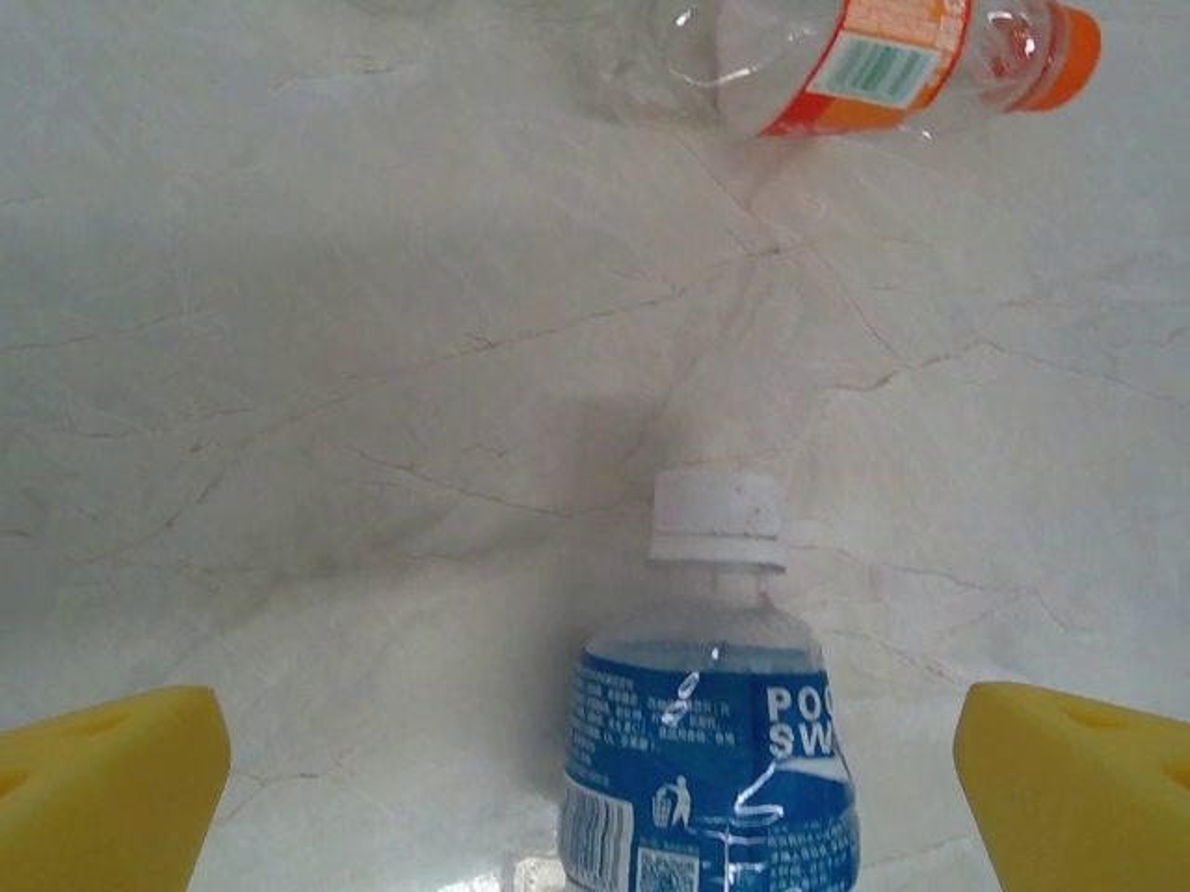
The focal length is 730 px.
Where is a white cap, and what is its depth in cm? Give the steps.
Pixel: (718, 515)
Opposite edges: (655, 512), (779, 523)
Span in the image = √((779 − 655)² + (523 − 512)²) = 124 px
Real span ≈ 2.8 cm
Distance from the camera = focal length × real span ÷ span in the image = 730 × 2.8 ÷ 124 = 16.5 cm
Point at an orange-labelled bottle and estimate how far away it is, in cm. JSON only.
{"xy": [874, 47], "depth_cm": 17.9}
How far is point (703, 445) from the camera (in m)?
0.209
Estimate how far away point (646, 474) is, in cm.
20.3
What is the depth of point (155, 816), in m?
0.079
